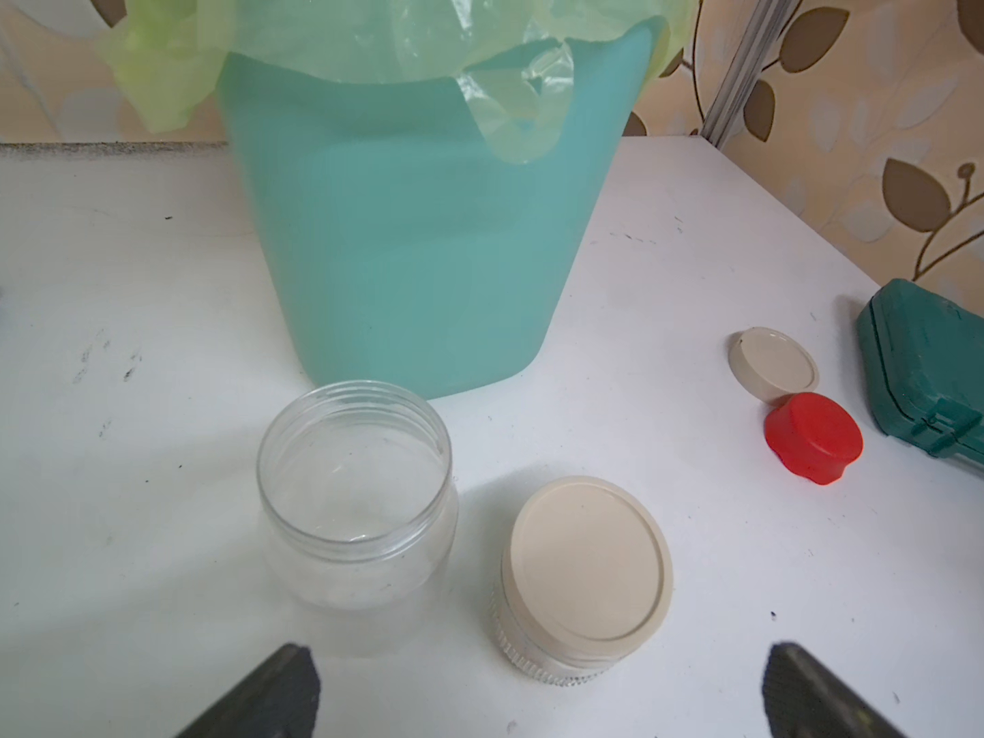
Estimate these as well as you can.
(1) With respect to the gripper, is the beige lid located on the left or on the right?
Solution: right
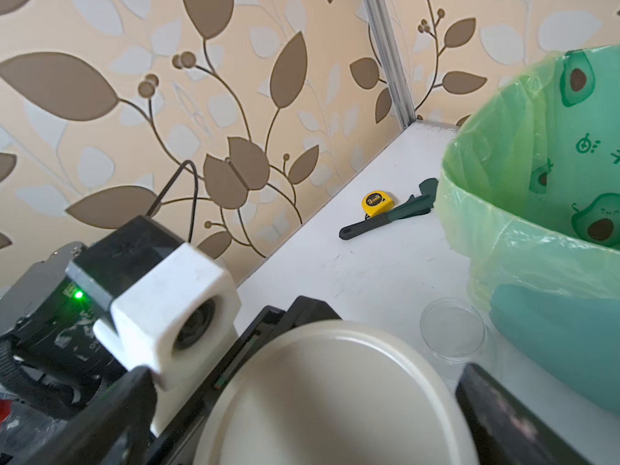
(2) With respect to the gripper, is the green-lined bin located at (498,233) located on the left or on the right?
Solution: right
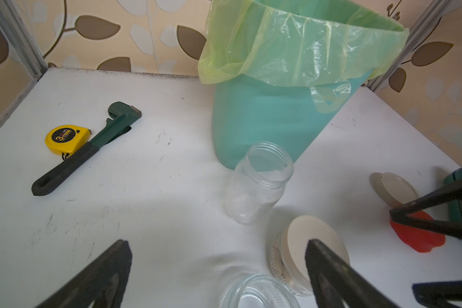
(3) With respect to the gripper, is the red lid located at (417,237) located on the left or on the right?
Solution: right
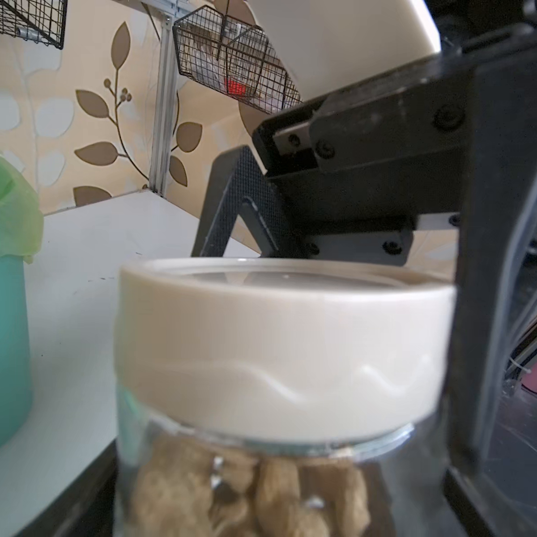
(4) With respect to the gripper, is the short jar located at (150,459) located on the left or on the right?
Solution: left
